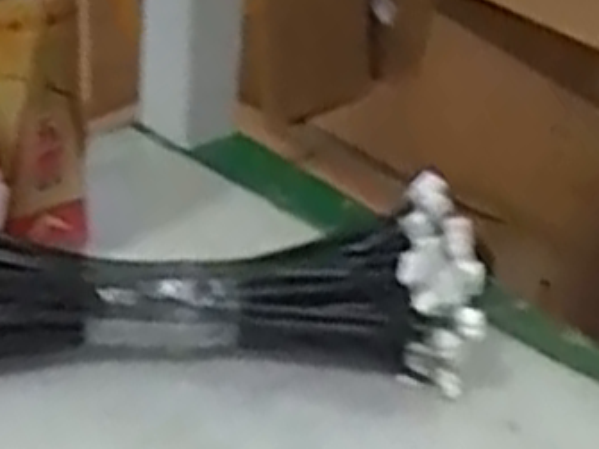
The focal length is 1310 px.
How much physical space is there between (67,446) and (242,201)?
210 mm

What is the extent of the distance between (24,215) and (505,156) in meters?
1.183

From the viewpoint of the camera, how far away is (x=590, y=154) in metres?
1.606

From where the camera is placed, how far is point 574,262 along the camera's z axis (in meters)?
1.719

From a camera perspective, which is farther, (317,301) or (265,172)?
(265,172)

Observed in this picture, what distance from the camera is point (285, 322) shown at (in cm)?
54.3

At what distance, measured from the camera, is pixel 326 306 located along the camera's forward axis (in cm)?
54.0

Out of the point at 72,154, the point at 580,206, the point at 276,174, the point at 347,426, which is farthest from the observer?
the point at 580,206

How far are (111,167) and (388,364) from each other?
0.771 ft

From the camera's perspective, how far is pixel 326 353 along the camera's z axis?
1.804 ft

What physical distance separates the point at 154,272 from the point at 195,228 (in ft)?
0.389

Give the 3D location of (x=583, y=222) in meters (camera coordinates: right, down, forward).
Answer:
(0.349, -0.003, 1.662)

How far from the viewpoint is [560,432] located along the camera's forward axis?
1.754ft

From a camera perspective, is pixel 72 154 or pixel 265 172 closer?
pixel 72 154

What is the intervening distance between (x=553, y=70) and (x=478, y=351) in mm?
1025

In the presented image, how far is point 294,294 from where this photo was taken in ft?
1.776

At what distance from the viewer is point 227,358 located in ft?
1.799

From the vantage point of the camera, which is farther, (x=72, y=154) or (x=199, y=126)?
(x=199, y=126)

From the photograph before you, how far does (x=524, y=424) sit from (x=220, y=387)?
0.402 ft

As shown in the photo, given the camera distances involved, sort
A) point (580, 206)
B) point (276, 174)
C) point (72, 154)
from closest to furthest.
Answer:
point (72, 154)
point (276, 174)
point (580, 206)

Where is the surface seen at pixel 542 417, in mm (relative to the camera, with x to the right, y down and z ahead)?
(97, 78, 544)

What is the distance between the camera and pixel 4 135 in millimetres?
548

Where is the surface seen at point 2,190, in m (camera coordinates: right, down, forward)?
(-0.130, -0.015, 0.564)
